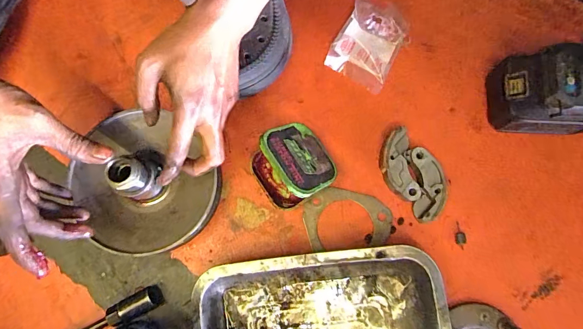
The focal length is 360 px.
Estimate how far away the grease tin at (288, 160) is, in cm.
39.5
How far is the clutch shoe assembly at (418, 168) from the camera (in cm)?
42.0
